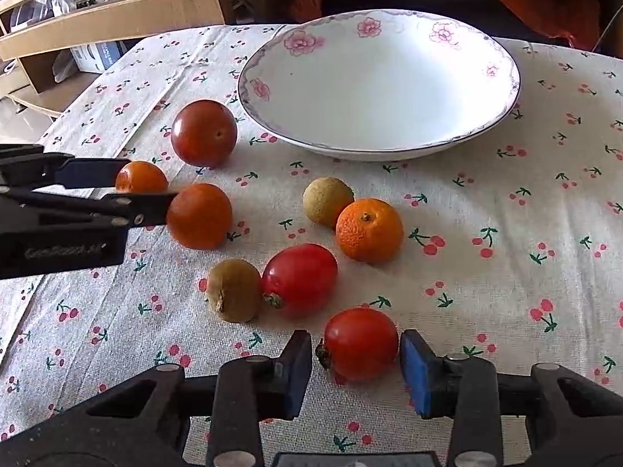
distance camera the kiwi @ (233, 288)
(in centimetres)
17.0
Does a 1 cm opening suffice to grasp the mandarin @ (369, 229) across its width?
Nope.
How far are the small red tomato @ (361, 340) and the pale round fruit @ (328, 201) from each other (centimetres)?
7.9
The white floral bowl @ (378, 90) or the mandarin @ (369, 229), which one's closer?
mandarin
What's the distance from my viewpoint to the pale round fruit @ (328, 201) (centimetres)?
20.1
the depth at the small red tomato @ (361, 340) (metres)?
0.148
